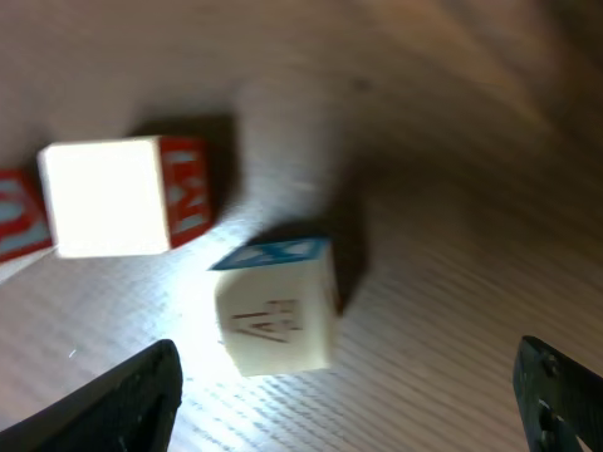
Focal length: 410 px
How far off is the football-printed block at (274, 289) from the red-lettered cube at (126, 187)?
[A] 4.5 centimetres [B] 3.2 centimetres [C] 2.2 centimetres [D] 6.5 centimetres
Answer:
A
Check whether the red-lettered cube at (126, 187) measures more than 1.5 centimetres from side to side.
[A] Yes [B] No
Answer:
A
